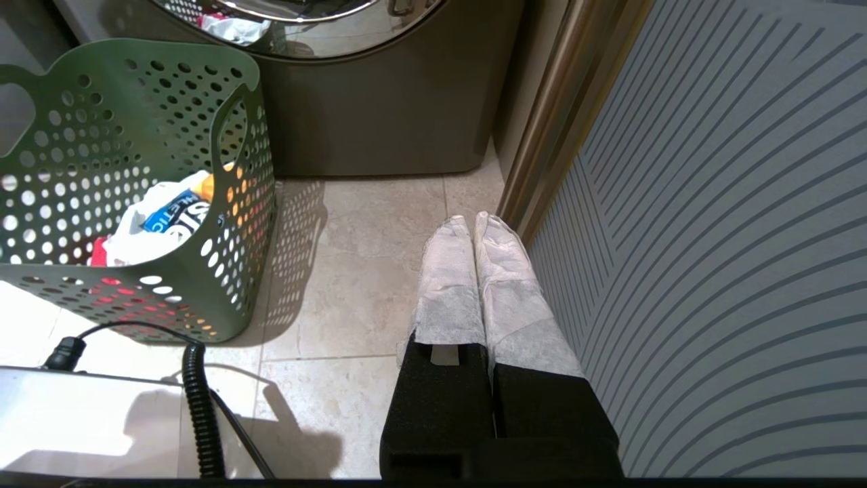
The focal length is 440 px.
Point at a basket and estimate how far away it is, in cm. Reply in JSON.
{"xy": [136, 170], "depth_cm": 75.5}
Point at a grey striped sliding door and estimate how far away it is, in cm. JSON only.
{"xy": [710, 236], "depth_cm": 24.0}
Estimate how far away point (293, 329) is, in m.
0.736
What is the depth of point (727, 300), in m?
0.229
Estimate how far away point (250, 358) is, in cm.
70.3
